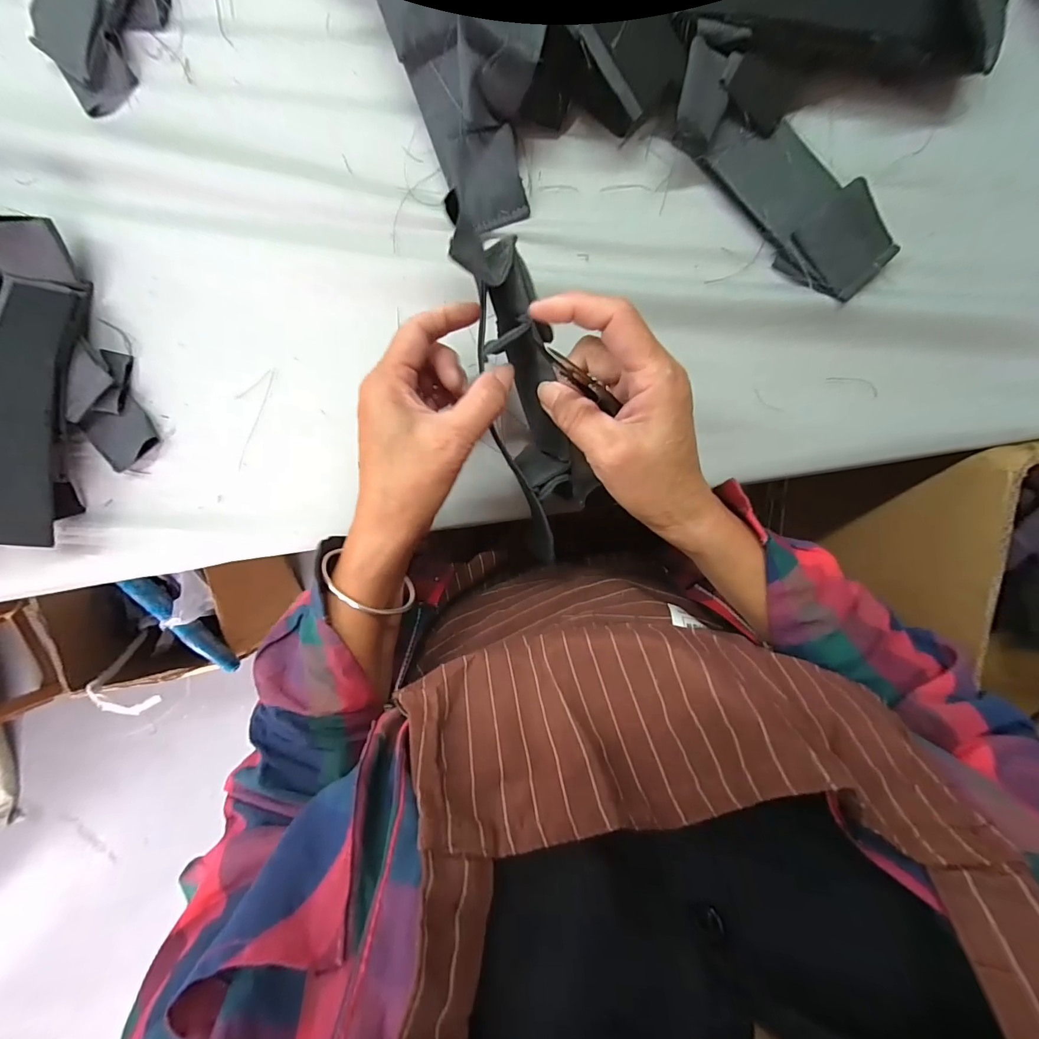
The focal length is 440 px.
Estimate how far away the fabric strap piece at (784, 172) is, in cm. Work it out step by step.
Endpoints: (689, 44), (877, 275)
Real size ≈ 17.9 cm
Apparent size = √((877 − 689)² + (275 − 44)²) = 298 px
Depth = focal length × real size / apparent size = 440 × 17.9 / 298 = 26.4 cm
